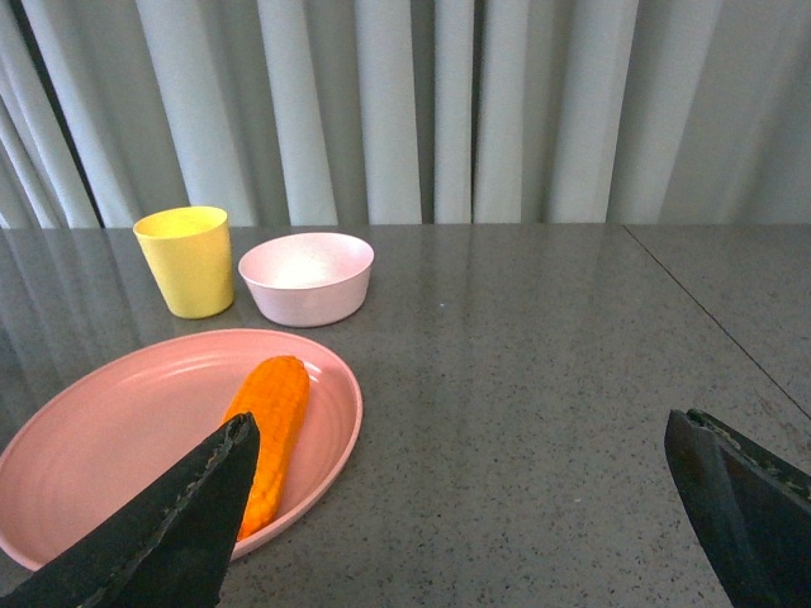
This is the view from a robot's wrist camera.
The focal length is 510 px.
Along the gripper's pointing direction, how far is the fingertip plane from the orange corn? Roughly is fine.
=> 16 cm.
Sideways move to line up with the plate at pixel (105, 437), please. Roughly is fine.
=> Left by 20 cm.
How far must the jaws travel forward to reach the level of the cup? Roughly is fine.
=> 30 cm.
